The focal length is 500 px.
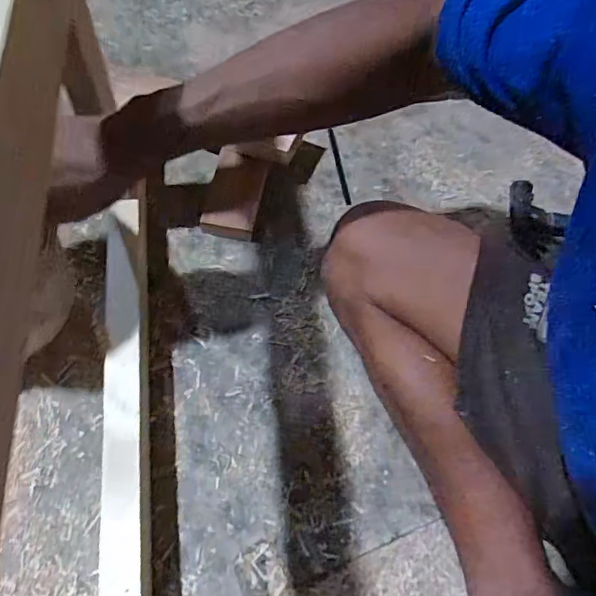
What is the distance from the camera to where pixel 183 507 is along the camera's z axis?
50.2 cm

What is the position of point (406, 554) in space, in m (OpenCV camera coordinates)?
(0.100, 0.246, 0.516)

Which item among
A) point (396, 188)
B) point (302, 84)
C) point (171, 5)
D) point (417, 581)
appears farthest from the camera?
point (171, 5)

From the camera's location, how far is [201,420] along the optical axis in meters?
0.538

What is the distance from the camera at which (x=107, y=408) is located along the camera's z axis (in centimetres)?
46.6

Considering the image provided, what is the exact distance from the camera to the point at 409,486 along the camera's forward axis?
0.540m

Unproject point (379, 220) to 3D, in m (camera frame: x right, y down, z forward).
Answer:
(0.075, -0.077, 0.504)

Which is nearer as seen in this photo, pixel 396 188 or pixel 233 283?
pixel 233 283

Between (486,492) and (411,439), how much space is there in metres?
0.074

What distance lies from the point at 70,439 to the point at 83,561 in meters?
0.118

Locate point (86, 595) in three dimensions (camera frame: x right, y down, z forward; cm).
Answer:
(-19.9, 27.6, 45.3)

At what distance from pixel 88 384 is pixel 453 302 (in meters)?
0.402

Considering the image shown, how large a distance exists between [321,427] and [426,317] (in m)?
0.164

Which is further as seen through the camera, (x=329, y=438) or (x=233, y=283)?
(x=233, y=283)

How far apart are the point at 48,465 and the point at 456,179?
619 millimetres

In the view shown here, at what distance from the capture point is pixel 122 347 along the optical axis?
1.660 ft

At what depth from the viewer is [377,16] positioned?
1.192 feet

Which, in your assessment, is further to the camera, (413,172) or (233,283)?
(413,172)

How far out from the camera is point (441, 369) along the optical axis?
1.624 feet

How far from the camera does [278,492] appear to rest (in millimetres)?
520

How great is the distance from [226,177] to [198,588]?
0.482 metres

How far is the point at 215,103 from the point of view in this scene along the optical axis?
0.357 meters

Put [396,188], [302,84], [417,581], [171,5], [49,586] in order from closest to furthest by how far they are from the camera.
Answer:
[302,84] < [49,586] < [417,581] < [396,188] < [171,5]
